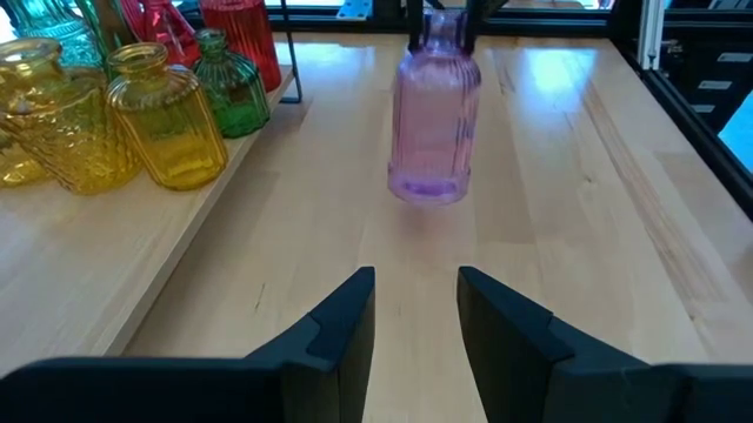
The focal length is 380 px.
(1) Sliding the yellow vase at (x=158, y=103) straight sideways out of the frame, which way is the longer trip, right or left?
Solution: right
(2) Of the two ends of the x-interval covering the purple vase at (x=438, y=84) and the yellow vase at (x=158, y=103), which, right or left, is set by the purple vase at (x=438, y=84)?
Solution: right
